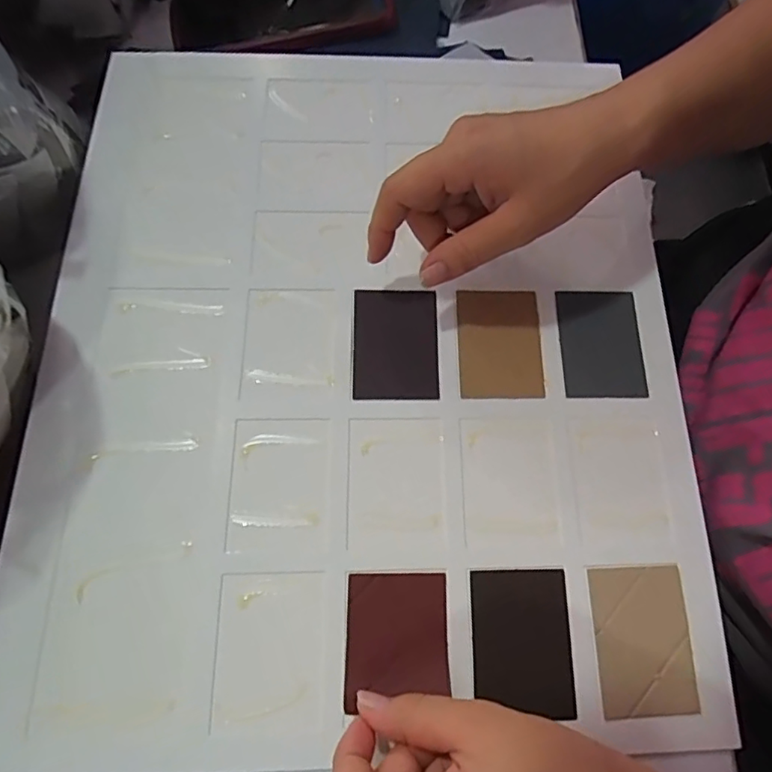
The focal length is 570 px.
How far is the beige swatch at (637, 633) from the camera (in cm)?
28.0
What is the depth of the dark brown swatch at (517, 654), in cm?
27.7
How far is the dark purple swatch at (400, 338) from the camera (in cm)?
32.7
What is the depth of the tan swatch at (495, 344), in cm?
32.9
